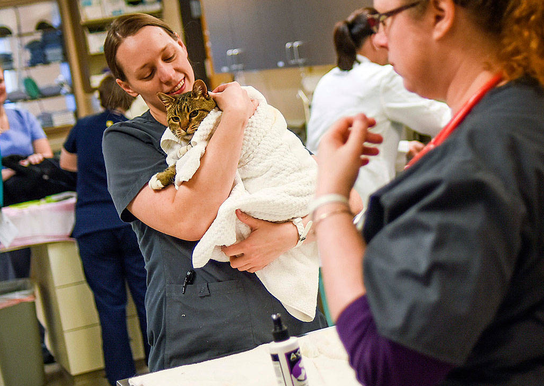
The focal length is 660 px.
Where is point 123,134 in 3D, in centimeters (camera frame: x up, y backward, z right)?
(13, -149, -34)

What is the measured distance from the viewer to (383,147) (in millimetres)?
3209

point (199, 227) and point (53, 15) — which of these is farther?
point (53, 15)

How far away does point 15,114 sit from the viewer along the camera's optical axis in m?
4.48

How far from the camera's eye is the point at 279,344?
110 centimetres

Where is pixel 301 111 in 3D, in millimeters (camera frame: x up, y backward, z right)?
(669, -5474, 245)

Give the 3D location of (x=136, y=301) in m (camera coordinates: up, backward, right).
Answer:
(-0.60, -3.63, -0.75)

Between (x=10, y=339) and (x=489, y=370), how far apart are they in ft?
11.4

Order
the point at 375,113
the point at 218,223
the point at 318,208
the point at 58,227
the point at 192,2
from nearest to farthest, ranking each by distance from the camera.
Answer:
the point at 318,208, the point at 218,223, the point at 375,113, the point at 58,227, the point at 192,2

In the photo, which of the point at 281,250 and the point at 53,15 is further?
the point at 53,15

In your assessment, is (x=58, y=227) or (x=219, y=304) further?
(x=58, y=227)

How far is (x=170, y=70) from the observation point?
150 centimetres

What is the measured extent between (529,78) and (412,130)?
288 centimetres

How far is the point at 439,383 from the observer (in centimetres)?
74

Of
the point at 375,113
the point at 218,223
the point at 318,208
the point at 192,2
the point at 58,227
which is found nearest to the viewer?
the point at 318,208

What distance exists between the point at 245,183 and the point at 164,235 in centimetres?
22

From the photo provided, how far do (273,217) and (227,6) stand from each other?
13.4 feet

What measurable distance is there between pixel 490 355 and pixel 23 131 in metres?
4.25

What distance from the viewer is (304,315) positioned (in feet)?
4.95

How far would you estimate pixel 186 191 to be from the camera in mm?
1371

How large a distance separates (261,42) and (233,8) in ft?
1.56

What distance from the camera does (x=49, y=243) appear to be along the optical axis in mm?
3735

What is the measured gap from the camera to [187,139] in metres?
1.46
